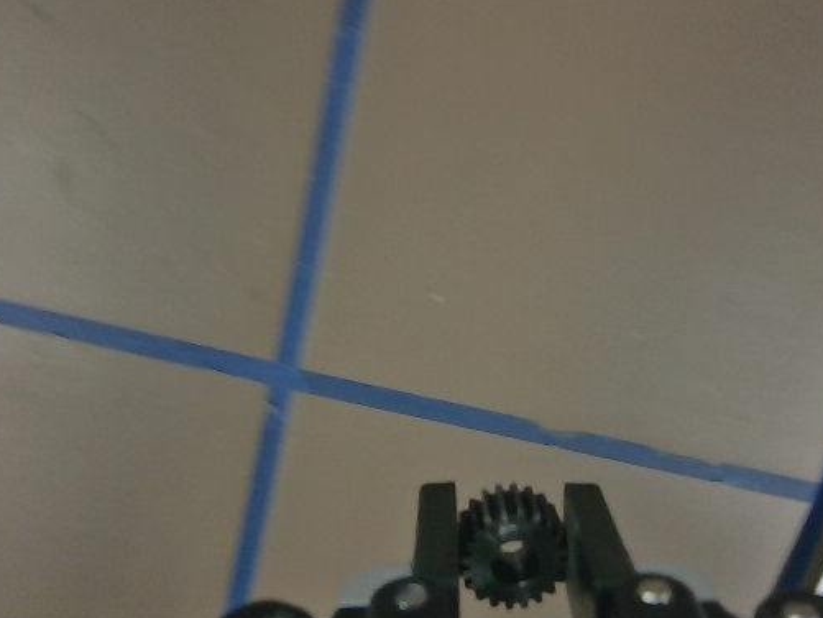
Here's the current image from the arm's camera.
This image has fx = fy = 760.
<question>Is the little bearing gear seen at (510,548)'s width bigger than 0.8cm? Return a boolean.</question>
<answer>True</answer>
